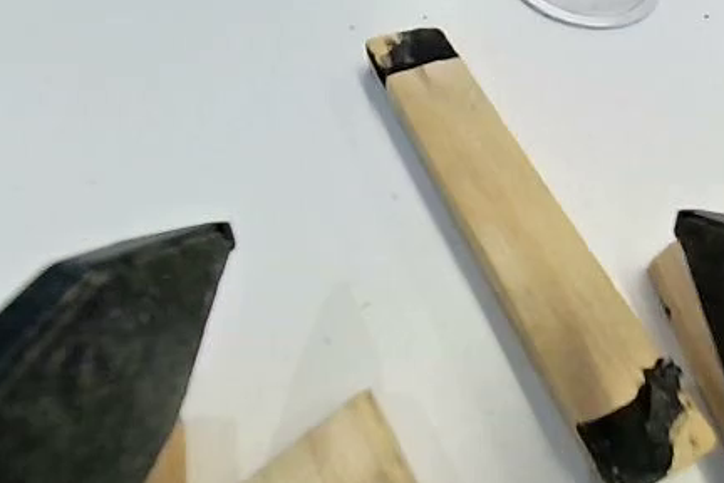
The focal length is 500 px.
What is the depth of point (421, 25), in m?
0.21
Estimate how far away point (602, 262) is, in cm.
15.5
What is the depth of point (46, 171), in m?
0.16
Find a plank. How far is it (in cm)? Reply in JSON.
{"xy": [592, 351], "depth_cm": 12.6}
